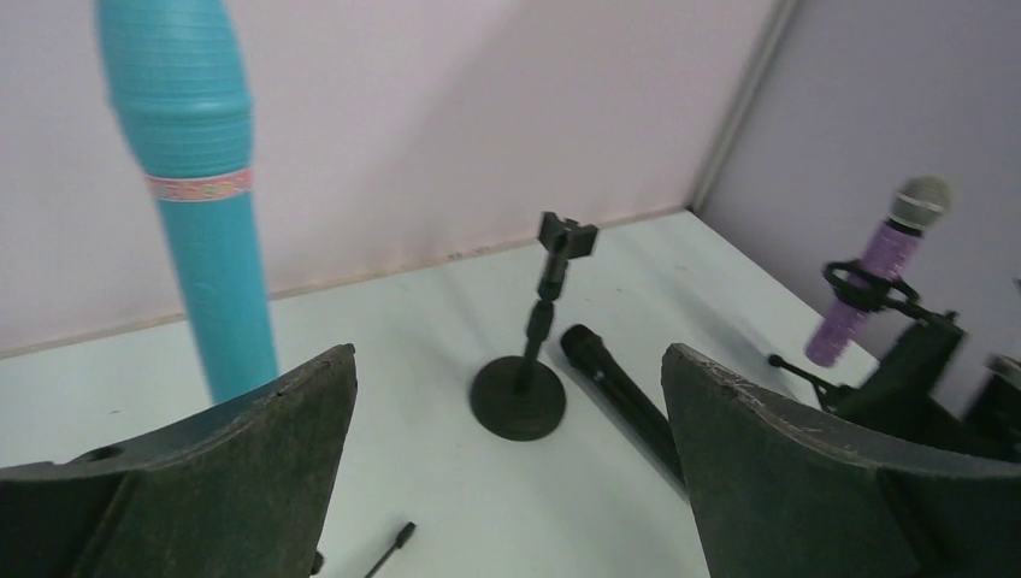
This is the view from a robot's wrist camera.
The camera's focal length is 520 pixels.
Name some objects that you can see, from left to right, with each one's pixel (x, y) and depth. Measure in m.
1. black microphone stand: [515, 397], 0.573 m
2. black microphone: [585, 352], 0.611 m
3. black microphone stand: [896, 400], 0.321 m

